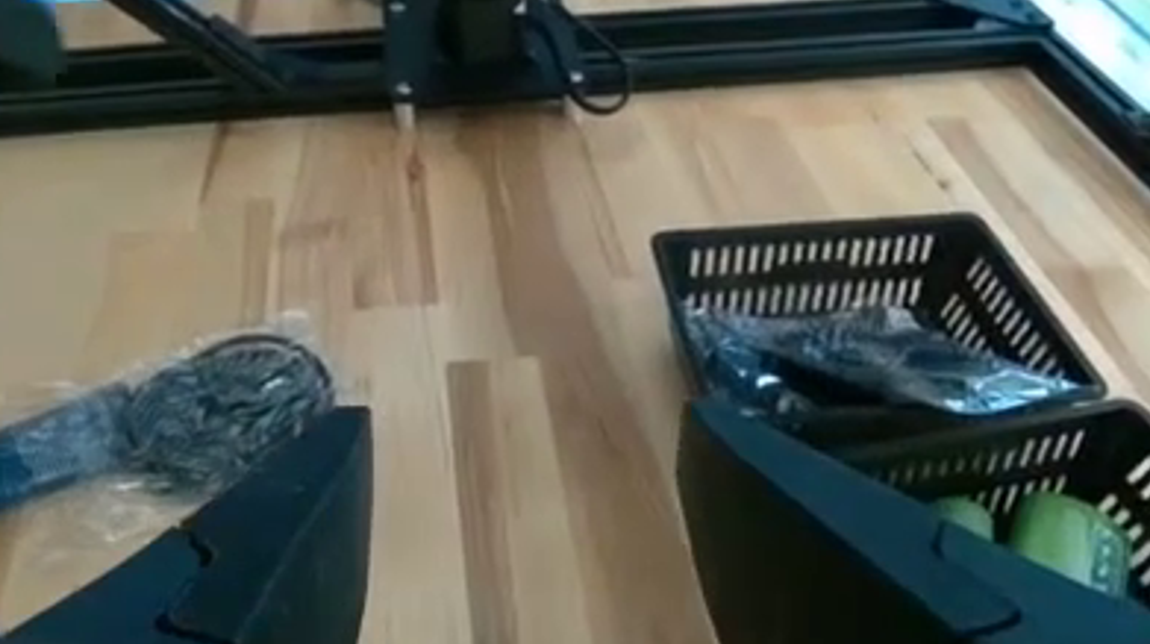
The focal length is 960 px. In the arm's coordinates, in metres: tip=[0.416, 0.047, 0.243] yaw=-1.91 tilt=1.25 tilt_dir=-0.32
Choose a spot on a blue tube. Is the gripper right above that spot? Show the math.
Blue tube: at (107, 430)
Spot straight below the gripper: below the image
Offset right in the image ≈ -0.178 m
Offset up in the image ≈ 0.205 m
Image right, in the arm's axes = (cos(yaw), sin(yaw)) = (cos(-1.91), sin(-1.91)) = (-0.333, -0.943)
Image up, in the arm's axes = (-sin(yaw), cos(yaw)) = (0.943, -0.333)
Move = offset right × image right + offset up × image up = -0.178 × (-0.333, -0.943) + 0.205 × (0.943, -0.333) = (0.253, 0.100) m
Target = tip + move = (0.416, 0.047) + (0.253, 0.100) = (0.669, 0.147) m
Distance to move = √(0.253² + 0.100²) = 0.272 m
Lined up (within 0.02 m)? 0.272 ≥ 0.02, so no
